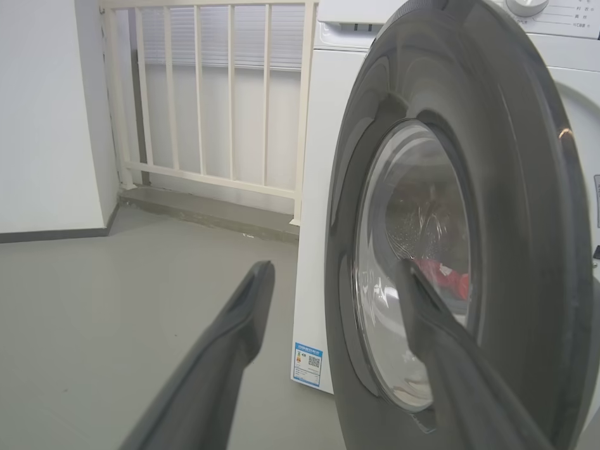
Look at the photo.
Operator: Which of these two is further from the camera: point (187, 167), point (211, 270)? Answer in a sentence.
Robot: Point (187, 167) is the more distant one.
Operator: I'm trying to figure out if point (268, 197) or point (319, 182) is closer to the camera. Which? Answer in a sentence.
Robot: Point (319, 182) is closest.
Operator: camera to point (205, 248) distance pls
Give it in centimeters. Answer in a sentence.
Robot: I'd estimate 138 cm.
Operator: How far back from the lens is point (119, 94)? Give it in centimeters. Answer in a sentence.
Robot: The depth is 142 cm.
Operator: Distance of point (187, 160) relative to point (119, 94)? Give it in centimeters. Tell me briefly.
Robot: About 41 cm apart.
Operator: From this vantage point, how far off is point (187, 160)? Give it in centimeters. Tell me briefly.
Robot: Somewhere near 147 cm.
